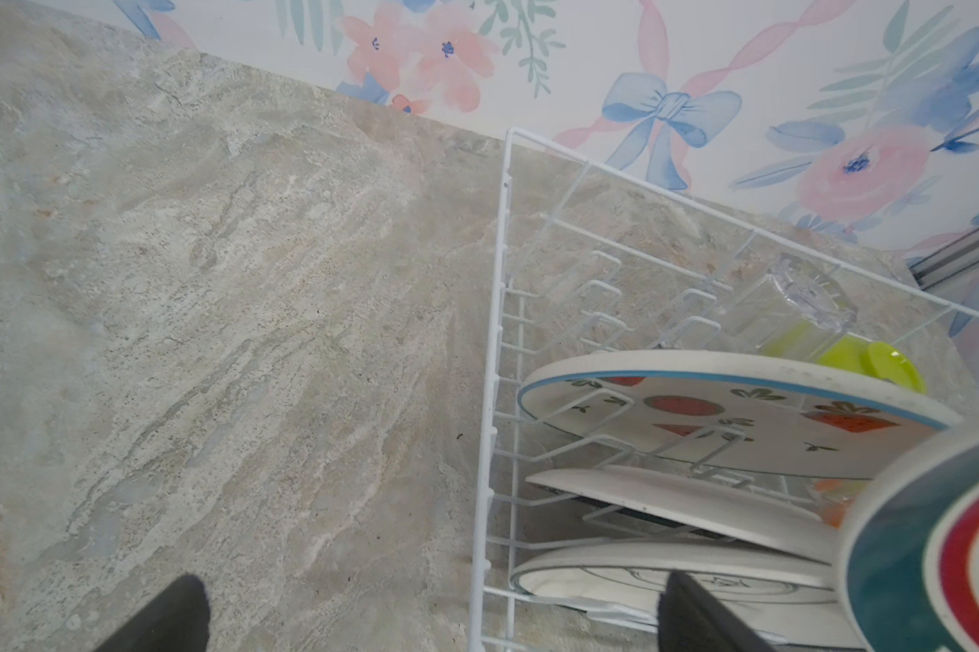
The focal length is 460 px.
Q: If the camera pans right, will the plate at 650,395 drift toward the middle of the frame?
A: Yes
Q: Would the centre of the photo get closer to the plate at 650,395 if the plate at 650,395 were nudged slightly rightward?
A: No
